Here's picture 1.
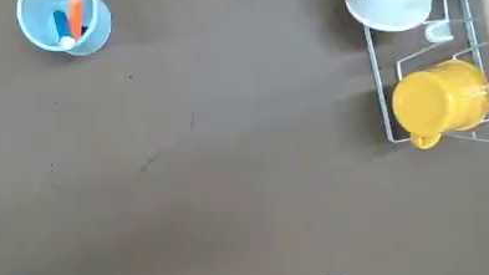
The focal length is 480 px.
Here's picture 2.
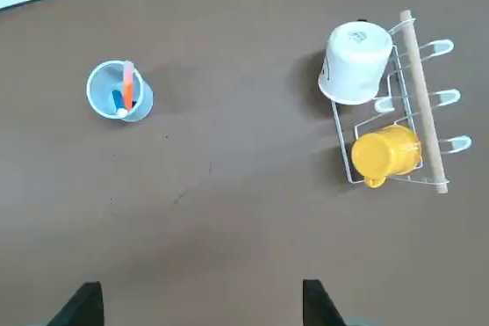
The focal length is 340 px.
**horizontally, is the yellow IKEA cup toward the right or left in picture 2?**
right

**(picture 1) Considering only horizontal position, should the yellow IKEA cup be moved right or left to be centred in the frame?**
left

